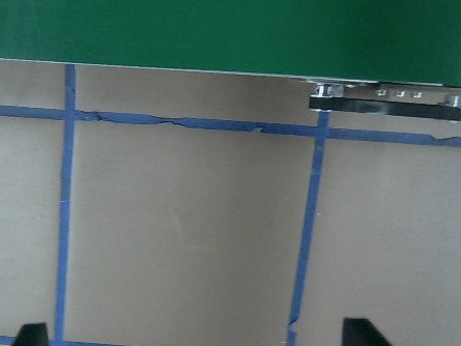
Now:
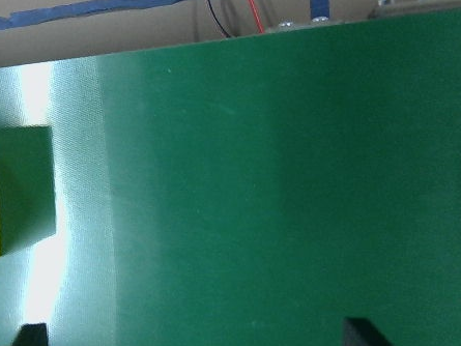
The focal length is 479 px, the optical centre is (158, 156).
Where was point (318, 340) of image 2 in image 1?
[346, 61]
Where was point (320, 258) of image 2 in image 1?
[355, 12]
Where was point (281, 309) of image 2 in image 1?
[328, 42]
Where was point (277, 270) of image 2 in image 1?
[330, 18]
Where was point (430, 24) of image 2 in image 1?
out of view
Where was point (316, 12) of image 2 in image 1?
out of view
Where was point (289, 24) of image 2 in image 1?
out of view
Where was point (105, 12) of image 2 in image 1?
out of view
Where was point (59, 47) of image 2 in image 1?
out of view
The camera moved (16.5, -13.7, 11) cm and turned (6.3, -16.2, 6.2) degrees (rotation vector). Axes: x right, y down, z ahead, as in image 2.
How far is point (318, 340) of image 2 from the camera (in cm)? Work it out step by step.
In image 1: (346, 61)
Lens distortion: small
With the camera's turn undone = (346, 61) rotated by (-6.3, 16.2, -6.2) degrees = (510, 73)
Disparity in y = 73 - 340 = -267 px
Pixels from centre = 73 - 156 = -83 px
Depth = (focal length * move down - pixels from centre * move ahead) / disparity = (479 * (-13.7) - (-83) * 11) / (-267) = (-6562.3 - (-913)) / (-267) = -5649.3 / (-267) = 21.2 cm
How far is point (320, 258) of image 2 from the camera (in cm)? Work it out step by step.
In image 1: (355, 12)
Lens distortion: small
With the camera's turn undone = (355, 12) rotated by (-6.3, 16.2, -6.2) degrees = (511, 18)
Disparity in y = 18 - 258 = -240 px
Pixels from centre = 18 - 156 = -138 px
Depth = (focal length * move down - pixels from centre * move ahead) / disparity = (479 * (-13.7) - (-138) * 11) / (-240) = (-6562.3 - (-1518)) / (-240) = -5044.3 / (-240) = 21.0 cm
